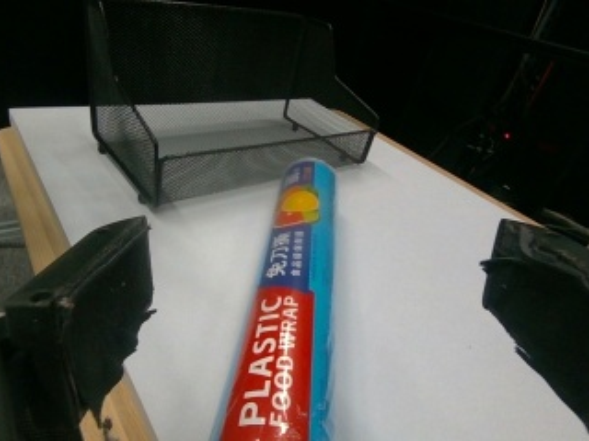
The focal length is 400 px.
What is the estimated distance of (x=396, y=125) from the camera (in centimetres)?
192.5

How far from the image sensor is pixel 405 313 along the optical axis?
33.8 cm

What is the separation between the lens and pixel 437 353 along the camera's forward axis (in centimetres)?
30.7

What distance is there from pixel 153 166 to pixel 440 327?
276 millimetres

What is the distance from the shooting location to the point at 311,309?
0.232 metres

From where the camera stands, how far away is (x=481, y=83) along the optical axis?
1.623 m

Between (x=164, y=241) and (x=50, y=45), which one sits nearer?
(x=164, y=241)

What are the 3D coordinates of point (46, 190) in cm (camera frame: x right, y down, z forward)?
(-23.3, -2.9, 36.5)

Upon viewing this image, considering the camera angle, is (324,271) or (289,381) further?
(324,271)

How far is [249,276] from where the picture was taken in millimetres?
331

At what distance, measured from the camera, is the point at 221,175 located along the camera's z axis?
39.8 centimetres

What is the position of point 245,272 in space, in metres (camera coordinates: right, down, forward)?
(-0.041, 0.044, 0.334)

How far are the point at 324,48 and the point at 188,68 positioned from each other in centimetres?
18.7

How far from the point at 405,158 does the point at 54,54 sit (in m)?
1.070

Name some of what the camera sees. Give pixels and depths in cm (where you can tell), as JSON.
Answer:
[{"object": "basket", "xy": [238, 138]}, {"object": "roll", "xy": [293, 311], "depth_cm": 22.7}]

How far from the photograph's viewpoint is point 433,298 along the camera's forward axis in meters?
0.361

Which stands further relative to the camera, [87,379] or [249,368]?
[249,368]

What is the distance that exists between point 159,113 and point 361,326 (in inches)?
15.59
